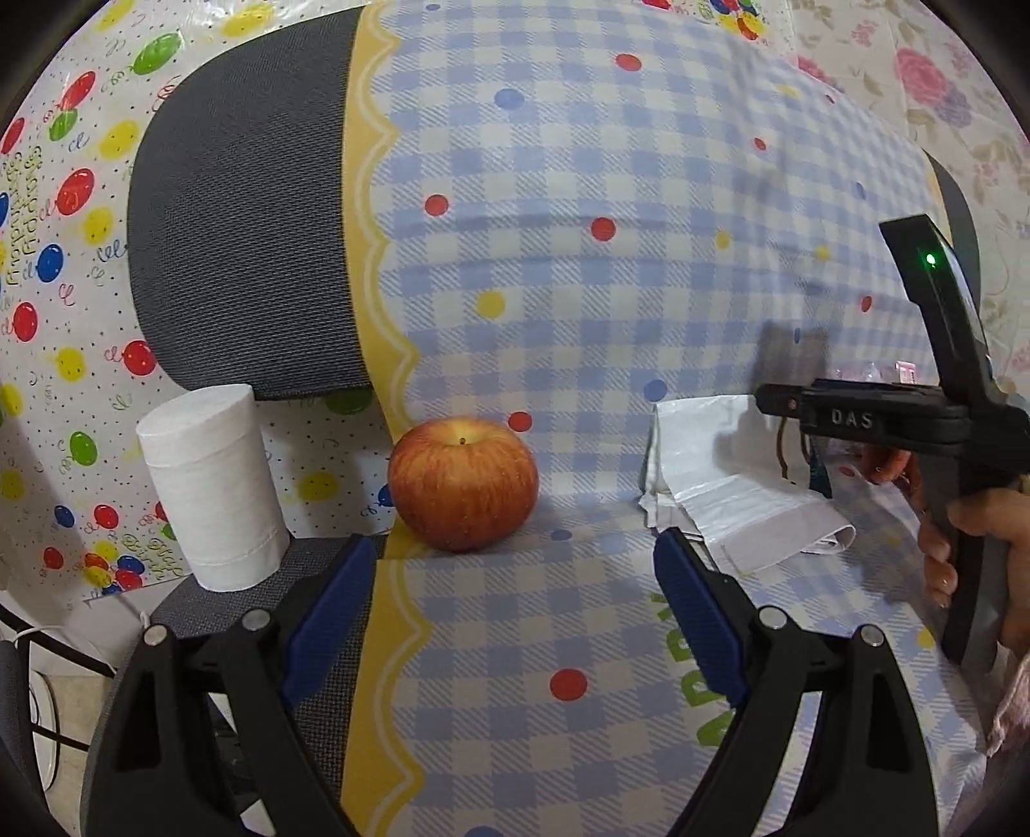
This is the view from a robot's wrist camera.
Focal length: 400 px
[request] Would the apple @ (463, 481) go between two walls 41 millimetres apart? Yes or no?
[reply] No
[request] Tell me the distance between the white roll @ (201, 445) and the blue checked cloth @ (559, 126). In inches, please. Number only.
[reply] 9.4
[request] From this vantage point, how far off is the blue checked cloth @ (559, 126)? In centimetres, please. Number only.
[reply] 15.8
